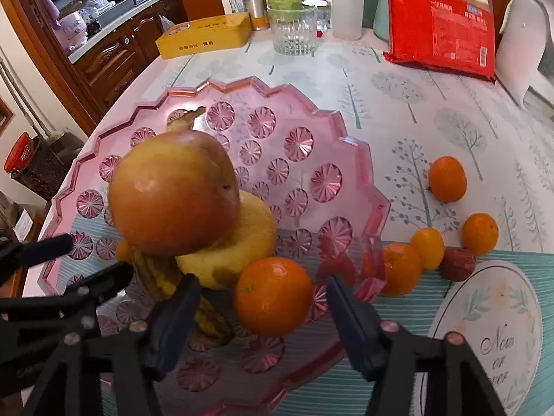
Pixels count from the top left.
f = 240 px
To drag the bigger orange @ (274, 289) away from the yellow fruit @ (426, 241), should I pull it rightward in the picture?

No

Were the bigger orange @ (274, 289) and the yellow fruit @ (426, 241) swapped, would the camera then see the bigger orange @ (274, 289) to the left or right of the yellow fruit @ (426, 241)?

Right

